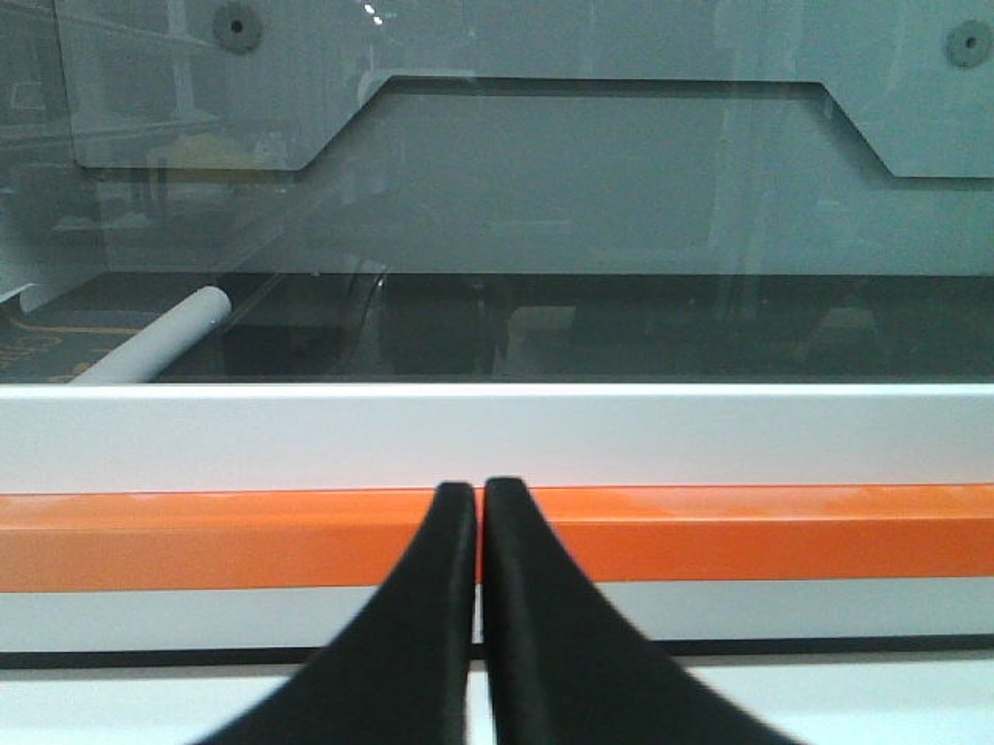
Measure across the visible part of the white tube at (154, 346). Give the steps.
True size ≈ 3.3 cm
Edge pixels: (143, 330), (167, 364)
Size in pixels = √((167 − 143)² + (364 − 330)²) = 42 px
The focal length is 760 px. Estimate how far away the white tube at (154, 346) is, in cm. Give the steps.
Distance from the camera = focal length × true size / size in pixels = 760 × 3.3 / 42 = 59.7 cm
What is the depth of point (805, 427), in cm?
26.0
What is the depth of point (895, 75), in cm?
90.7
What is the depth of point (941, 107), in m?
0.92
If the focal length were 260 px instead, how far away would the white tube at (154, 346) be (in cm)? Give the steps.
Distance from the camera = focal length × true size / size in pixels = 260 × 3.3 / 42 = 20.4 cm
